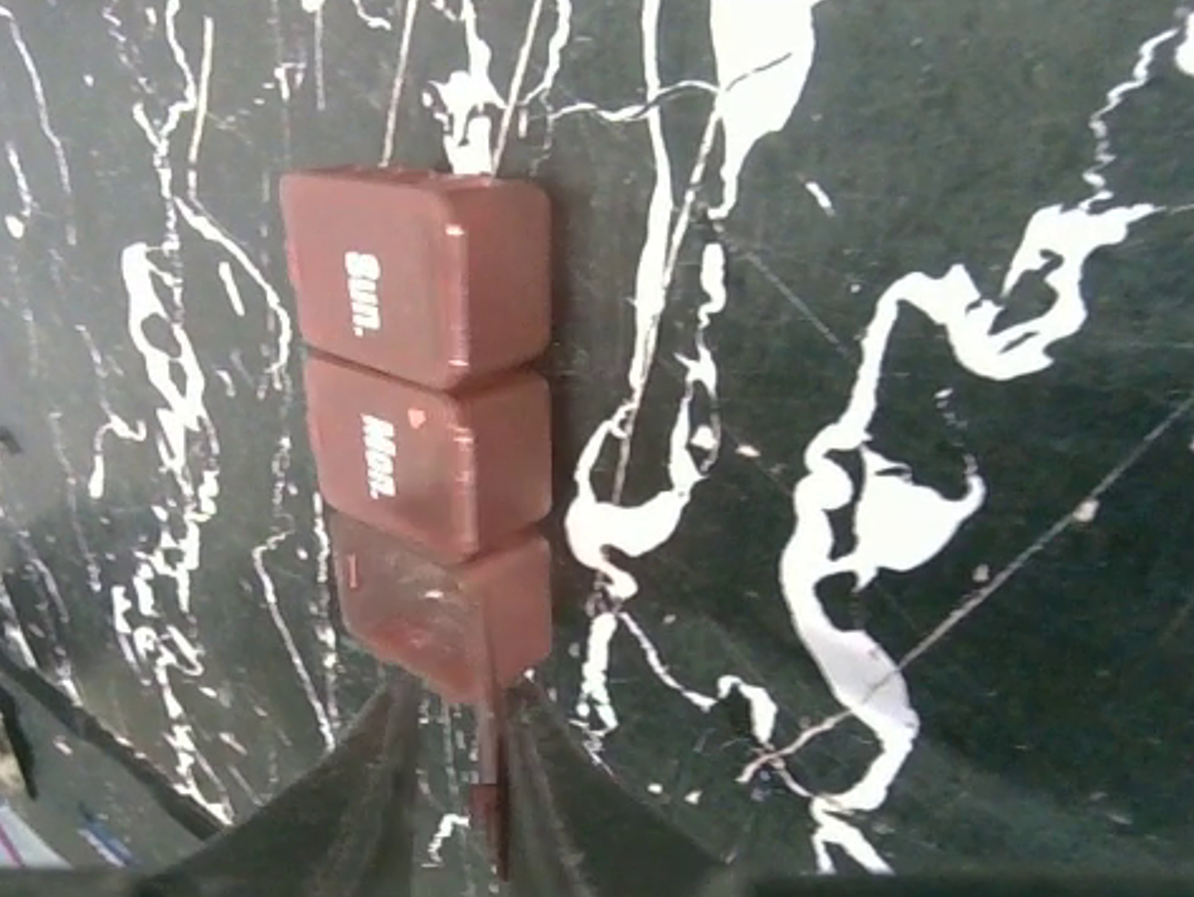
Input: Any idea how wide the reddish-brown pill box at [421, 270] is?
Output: Approximately 2.9 cm
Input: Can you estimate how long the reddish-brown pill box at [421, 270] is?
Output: Approximately 4.1 cm
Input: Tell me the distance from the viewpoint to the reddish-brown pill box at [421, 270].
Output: Approximately 13.7 cm
